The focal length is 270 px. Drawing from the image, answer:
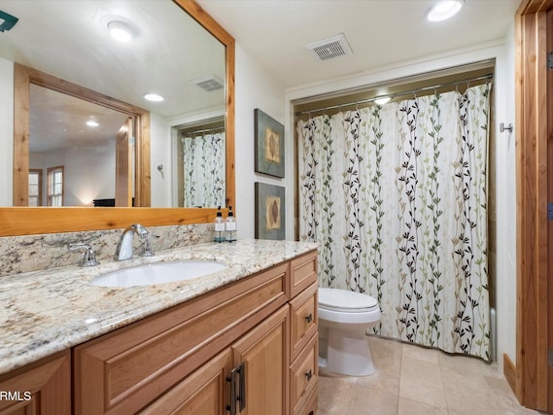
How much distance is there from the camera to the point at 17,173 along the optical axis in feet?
2.59

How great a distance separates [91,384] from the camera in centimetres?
44

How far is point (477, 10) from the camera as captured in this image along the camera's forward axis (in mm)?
1510

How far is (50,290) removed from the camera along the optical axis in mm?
620

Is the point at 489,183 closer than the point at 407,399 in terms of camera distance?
No

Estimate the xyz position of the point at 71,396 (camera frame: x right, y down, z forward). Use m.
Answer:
(-0.32, 0.30, 0.41)

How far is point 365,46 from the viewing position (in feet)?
6.00

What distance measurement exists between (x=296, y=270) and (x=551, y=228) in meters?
1.31

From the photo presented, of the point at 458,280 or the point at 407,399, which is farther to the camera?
the point at 458,280

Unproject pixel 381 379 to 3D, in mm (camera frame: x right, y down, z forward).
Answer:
(658, 1079, 1679)

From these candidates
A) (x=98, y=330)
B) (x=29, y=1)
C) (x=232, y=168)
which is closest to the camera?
(x=98, y=330)

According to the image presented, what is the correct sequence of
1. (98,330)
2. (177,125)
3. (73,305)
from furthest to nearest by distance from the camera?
(177,125), (73,305), (98,330)

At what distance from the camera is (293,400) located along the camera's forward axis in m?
1.15

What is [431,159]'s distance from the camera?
2.02 meters

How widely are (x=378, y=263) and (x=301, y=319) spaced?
1.17m

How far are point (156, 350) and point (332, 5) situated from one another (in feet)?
5.79

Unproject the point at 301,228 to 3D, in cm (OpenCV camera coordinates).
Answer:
(23, 20, 248)

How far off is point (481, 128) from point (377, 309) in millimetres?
1440

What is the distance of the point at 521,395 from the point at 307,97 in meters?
2.45

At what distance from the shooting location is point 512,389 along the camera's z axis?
156 cm

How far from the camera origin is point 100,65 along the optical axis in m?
1.01

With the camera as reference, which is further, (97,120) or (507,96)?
(507,96)

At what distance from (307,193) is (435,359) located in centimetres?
156
